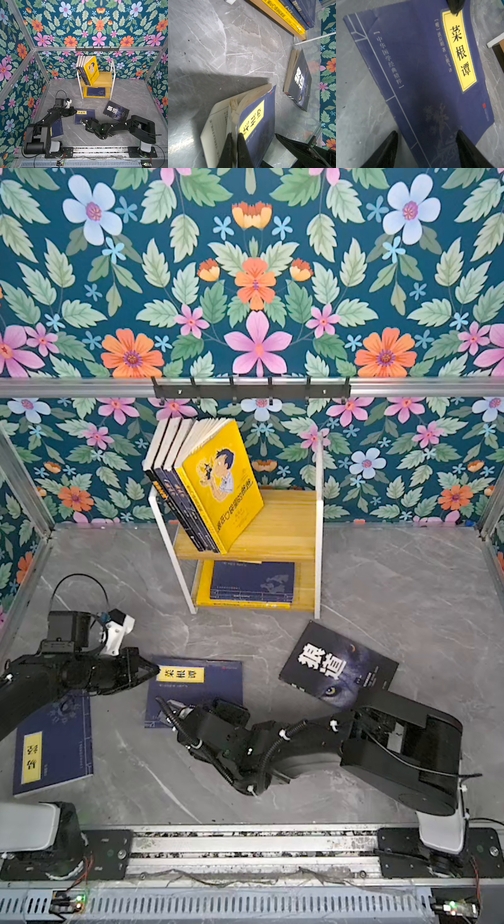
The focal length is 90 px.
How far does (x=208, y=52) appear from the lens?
0.125 m

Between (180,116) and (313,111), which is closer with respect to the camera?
(180,116)

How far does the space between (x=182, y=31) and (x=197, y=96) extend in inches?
3.06

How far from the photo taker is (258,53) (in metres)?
0.208

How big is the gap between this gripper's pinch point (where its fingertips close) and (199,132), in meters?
0.062

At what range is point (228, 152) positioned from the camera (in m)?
0.066

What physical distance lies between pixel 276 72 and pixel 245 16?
15.0 centimetres

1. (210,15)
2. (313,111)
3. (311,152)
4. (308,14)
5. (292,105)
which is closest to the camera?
(210,15)

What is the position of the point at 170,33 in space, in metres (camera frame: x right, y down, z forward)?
(-0.092, -0.053, 0.092)

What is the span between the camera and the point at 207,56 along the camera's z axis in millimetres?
125

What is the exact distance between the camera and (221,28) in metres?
0.140

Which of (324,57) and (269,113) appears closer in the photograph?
(269,113)

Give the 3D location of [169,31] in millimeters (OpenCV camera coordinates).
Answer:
(-92, -56, 92)

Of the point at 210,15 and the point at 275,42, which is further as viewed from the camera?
the point at 275,42

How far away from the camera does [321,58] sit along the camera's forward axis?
745mm

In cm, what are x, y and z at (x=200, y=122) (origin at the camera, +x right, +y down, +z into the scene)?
(-7.0, 5.0, 11.9)

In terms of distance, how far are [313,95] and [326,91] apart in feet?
0.748

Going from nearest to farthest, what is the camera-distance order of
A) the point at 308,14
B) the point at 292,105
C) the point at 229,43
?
the point at 229,43, the point at 308,14, the point at 292,105

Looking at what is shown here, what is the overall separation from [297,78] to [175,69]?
1.139ft

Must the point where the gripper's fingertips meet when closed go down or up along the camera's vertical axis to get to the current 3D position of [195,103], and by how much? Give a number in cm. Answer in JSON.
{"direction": "up", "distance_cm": 2.7}

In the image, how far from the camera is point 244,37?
0.177 metres

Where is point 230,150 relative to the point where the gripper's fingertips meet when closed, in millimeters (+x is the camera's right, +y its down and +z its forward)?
(-1, -5, -26)

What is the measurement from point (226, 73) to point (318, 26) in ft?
2.359

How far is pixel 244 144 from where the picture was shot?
0.075 meters

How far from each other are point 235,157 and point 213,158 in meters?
0.059

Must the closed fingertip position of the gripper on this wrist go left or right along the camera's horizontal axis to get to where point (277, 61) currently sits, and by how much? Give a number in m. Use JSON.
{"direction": "right", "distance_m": 0.083}

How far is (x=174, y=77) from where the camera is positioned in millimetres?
96
